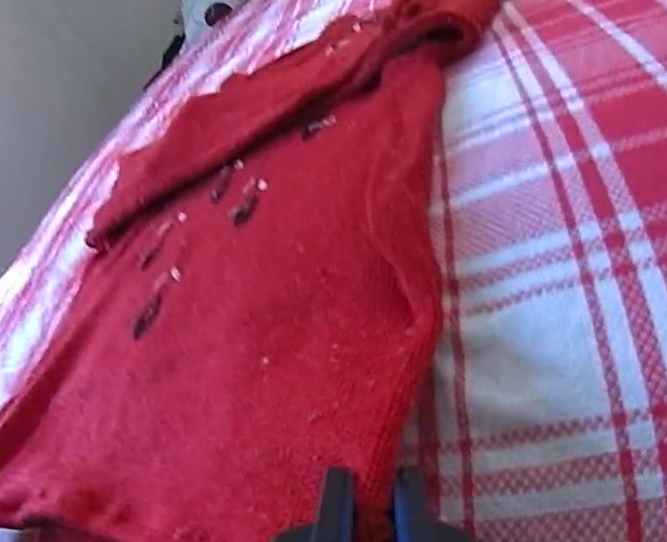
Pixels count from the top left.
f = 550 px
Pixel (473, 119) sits 25.4 cm from the camera.
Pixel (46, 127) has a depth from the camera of 191.9 cm.
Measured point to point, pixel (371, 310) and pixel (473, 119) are 11.7 cm apart.
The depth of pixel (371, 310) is 20.1 cm.
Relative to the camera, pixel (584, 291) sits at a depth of 15.7 cm.
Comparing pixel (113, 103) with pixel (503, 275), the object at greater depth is pixel (113, 103).
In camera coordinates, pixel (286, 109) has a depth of 39.9 cm.
